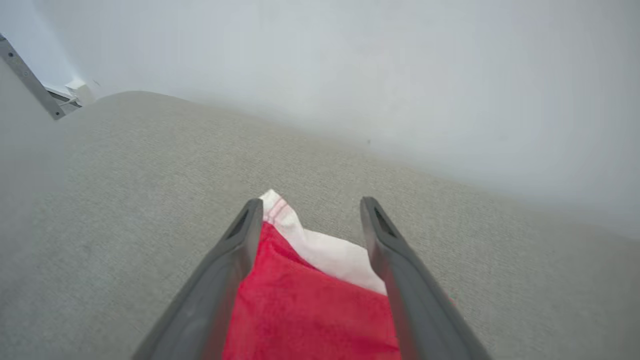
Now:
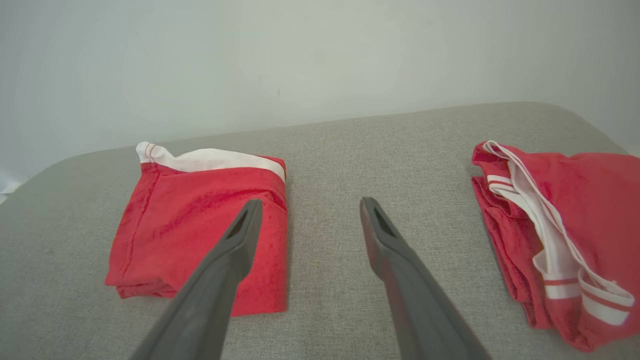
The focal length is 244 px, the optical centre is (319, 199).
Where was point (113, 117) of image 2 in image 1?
[205, 62]
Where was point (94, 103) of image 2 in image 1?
[190, 40]
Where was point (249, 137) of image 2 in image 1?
[358, 171]
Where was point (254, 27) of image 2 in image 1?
[414, 24]
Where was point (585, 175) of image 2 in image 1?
out of view
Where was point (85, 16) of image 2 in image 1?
out of view
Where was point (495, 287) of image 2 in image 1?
out of view
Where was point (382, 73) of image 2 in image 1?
[543, 139]
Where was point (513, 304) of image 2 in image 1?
out of view
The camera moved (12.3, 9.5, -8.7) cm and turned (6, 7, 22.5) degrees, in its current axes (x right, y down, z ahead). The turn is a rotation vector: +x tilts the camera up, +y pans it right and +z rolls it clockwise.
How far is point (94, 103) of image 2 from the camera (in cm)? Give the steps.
In image 1: (190, 40)
Lens distortion: too large to triangulate
Depth: about 61.0 cm
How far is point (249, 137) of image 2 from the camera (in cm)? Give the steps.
In image 1: (358, 171)
Lens distortion: small
Without the rotation = (358, 171) rotated by (-6, -7, -22.5) degrees = (320, 189)
Disparity in x = 320 - 249 = 71 px
Pixels from centre = 320 - 319 = 1 px
Depth = (focal length * move right - pixels from centre * move ahead) / disparity = (244 * 12.3 - 1 * (-8.7)) / 71 = (3001.2 - (-8.7)) / 71 = 3009.9 / 71 = 42.4 cm
